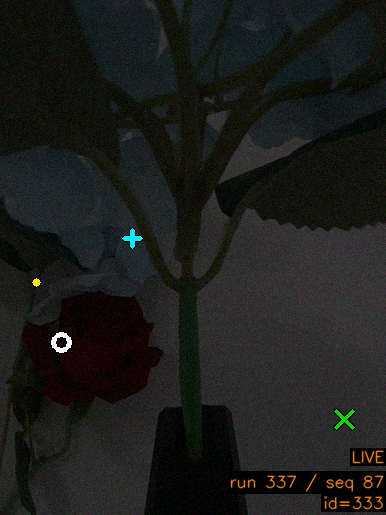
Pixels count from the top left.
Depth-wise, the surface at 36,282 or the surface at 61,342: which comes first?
The surface at 61,342.

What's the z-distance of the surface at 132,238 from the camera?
23.2 cm.

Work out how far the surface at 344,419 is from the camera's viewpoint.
20.9 cm.

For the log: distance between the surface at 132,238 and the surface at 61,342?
8.6 cm.

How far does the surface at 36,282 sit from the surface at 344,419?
25.6 cm.

